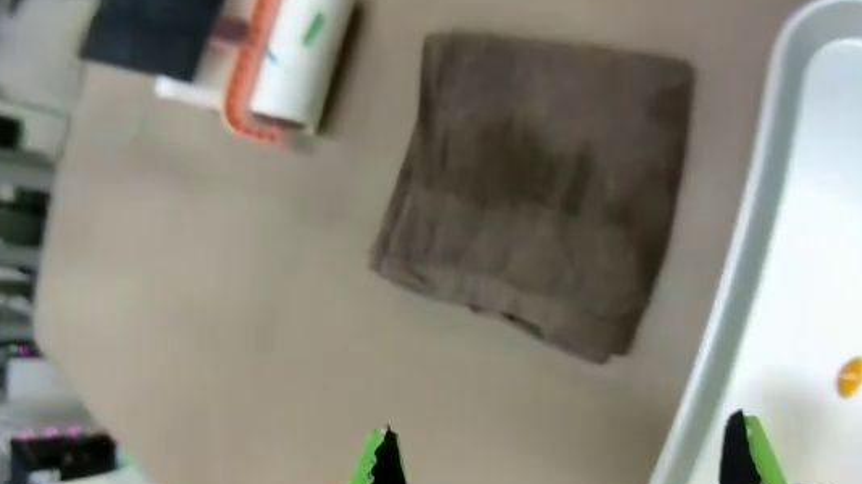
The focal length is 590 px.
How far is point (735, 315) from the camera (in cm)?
24.8
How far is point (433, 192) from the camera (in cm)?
33.6
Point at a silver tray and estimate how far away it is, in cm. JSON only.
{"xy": [848, 255], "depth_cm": 23.2}
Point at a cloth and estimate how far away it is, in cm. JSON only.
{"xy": [528, 215], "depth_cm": 30.7}
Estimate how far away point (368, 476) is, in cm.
11.0
